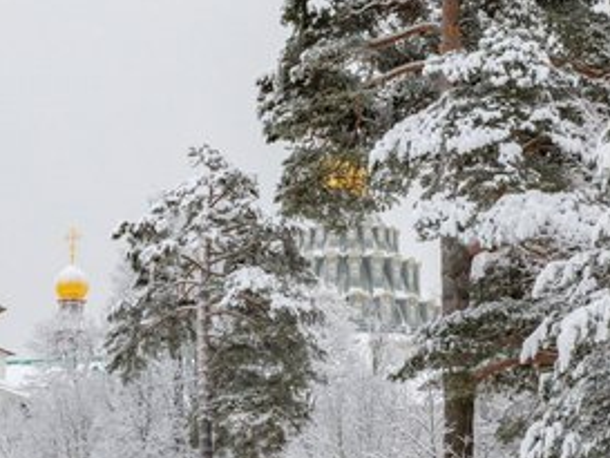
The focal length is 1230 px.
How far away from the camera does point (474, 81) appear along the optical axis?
50.6 ft

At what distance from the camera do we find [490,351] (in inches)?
617

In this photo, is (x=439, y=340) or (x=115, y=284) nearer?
(x=439, y=340)

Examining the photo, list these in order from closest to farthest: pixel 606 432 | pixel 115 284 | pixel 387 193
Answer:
pixel 606 432 < pixel 387 193 < pixel 115 284

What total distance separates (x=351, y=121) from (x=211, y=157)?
1334 cm

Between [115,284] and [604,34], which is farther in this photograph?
[115,284]

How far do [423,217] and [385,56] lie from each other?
382cm

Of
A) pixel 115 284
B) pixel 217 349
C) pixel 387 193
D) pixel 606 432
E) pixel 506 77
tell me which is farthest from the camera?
pixel 115 284

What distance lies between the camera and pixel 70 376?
142 ft

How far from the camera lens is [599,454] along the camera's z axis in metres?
11.9

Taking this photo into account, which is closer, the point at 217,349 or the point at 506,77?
the point at 506,77

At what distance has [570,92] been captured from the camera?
15.6m

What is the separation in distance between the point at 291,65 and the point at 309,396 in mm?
14551

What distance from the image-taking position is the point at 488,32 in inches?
599

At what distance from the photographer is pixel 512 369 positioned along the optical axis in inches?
649

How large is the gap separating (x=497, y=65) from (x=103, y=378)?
3119cm

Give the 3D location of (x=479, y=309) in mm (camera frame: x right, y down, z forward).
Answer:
(2161, 998, 15492)

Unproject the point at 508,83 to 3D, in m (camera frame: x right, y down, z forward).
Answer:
(2.41, -1.73, 14.74)

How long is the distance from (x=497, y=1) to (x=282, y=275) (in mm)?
13335

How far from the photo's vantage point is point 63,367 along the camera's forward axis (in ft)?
144

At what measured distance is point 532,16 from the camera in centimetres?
1721

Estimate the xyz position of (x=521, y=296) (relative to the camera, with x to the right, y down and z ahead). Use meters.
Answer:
(2.86, 0.88, 16.50)

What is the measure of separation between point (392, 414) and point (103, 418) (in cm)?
1835
